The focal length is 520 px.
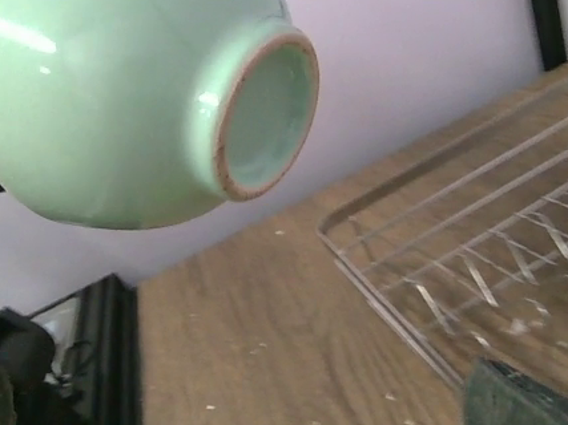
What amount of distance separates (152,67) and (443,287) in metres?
0.416

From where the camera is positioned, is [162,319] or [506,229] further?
[162,319]

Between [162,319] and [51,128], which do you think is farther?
[162,319]

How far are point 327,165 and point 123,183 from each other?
2.153 ft

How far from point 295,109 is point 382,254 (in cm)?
41.2

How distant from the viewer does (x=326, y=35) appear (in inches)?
27.86

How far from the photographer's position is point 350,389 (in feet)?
1.421

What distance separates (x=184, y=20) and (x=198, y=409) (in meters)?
0.418

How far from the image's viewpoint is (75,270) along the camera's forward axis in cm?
75.3

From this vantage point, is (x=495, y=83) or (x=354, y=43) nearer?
(x=354, y=43)

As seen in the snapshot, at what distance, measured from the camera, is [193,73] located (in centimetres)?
13.2

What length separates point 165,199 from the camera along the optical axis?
15.2 cm

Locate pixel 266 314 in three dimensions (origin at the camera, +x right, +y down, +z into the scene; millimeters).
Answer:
(-19, 107, 551)

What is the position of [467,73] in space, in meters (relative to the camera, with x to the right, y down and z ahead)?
(0.267, -0.204, 0.787)

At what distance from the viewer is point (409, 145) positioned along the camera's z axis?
2.399 ft

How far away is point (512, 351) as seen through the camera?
1.344 feet

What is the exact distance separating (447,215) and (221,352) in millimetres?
278

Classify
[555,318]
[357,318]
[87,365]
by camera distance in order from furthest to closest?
[87,365] → [357,318] → [555,318]

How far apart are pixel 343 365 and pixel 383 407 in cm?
5.7

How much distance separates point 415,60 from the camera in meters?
0.757

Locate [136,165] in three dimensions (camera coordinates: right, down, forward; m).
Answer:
(-0.041, -0.013, 0.140)

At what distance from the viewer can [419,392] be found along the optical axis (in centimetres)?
40.8

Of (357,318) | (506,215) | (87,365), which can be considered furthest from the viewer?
(87,365)
